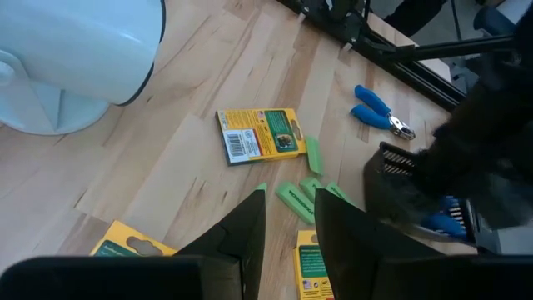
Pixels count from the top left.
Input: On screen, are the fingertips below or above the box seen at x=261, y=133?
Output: The fingertips appear below the box seen at x=261, y=133 in the camera image.
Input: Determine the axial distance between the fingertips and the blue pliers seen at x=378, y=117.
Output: Roughly 35.0 cm.
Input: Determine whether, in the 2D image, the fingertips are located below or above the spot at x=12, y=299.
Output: In the 2D image, the fingertips are above the spot at x=12, y=299.
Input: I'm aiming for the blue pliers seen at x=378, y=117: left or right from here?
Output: Right, that's it.
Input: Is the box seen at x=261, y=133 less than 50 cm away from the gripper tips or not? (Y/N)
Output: Y
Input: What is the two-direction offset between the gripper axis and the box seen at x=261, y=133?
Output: To center the box seen at x=261, y=133 on the tool axis, the gripper moves 1.9 cm to the left and 4.0 cm down.
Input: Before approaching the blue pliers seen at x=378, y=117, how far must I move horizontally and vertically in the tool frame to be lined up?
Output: It's 17.4 cm to the right and 4.4 cm down in the gripper's frame.
